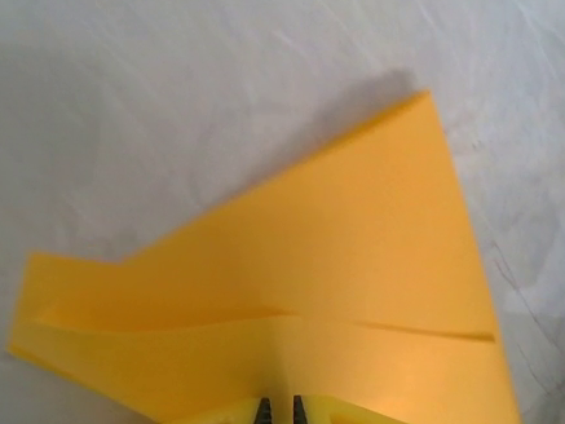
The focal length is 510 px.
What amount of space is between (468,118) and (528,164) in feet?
0.08

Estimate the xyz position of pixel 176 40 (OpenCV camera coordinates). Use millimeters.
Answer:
(-16, -25, 75)

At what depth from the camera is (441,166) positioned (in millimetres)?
104

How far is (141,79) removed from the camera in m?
0.07

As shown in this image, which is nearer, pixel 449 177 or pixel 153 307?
pixel 153 307

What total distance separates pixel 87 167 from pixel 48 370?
3.0 centimetres

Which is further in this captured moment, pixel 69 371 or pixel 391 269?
pixel 391 269

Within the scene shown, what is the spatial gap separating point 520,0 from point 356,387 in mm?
88

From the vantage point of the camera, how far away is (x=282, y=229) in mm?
88

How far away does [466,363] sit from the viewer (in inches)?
4.67

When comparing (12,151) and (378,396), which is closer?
(12,151)

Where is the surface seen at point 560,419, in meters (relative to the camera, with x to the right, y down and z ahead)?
(0.080, 0.060, 0.144)

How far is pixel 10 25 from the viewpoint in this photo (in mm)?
64

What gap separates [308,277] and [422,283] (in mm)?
29

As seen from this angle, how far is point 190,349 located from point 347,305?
0.104 ft

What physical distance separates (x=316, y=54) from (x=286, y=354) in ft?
0.17

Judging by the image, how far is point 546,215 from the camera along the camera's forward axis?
0.409ft

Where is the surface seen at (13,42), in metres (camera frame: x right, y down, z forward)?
(-0.034, -0.022, 0.065)

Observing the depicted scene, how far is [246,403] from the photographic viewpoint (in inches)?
3.19

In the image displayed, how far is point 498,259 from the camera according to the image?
0.12 m

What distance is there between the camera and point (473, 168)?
109 mm
